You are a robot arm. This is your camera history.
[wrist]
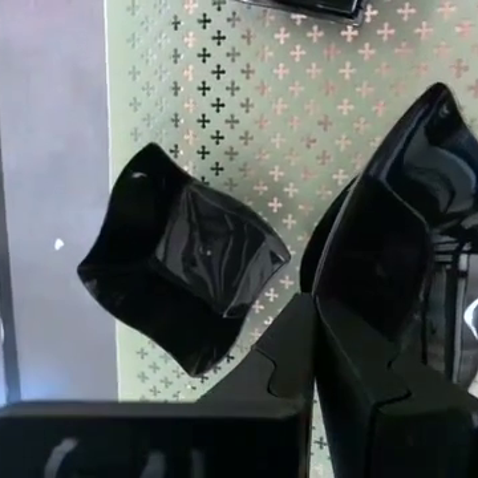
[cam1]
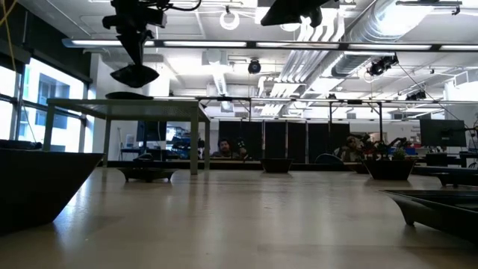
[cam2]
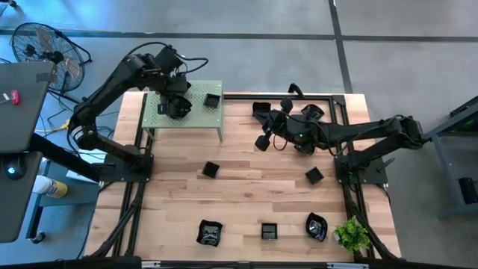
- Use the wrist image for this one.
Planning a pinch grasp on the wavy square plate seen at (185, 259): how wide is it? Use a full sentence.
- In reality, the wavy square plate seen at (185, 259) is 8.3 centimeters wide.
